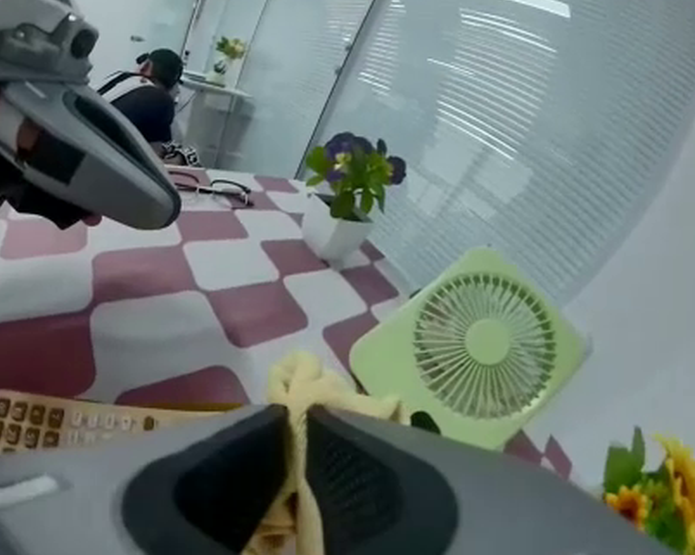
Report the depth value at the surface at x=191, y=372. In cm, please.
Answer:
About 14.6cm from the camera.
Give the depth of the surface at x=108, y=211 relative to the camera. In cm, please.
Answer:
Close to 8.9cm.
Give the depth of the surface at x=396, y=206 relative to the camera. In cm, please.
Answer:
The surface at x=396, y=206 sits about 85.4cm away.
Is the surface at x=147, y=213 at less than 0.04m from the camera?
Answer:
no
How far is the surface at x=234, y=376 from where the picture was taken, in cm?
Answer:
The surface at x=234, y=376 sits about 16.2cm away.
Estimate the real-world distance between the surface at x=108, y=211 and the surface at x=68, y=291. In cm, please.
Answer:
Best guess: 10.8cm.
